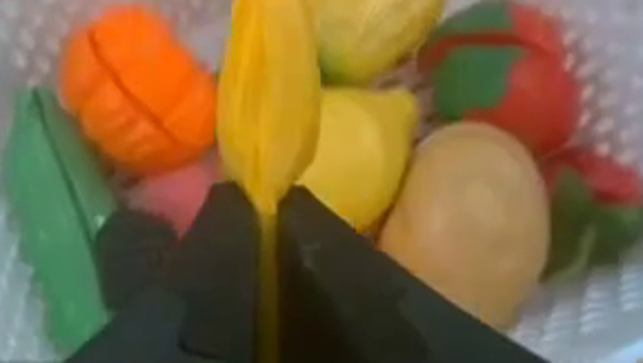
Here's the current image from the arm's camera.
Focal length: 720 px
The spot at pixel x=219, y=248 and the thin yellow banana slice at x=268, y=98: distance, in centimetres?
3.4 centimetres.
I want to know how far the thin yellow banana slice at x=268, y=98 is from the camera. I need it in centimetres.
11.0 centimetres.
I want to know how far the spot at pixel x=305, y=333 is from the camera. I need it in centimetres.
8.6 centimetres.
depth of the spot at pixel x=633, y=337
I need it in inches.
6.6 inches.
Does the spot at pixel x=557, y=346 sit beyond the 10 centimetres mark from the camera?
Yes.
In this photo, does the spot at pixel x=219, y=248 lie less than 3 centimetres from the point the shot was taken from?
No.
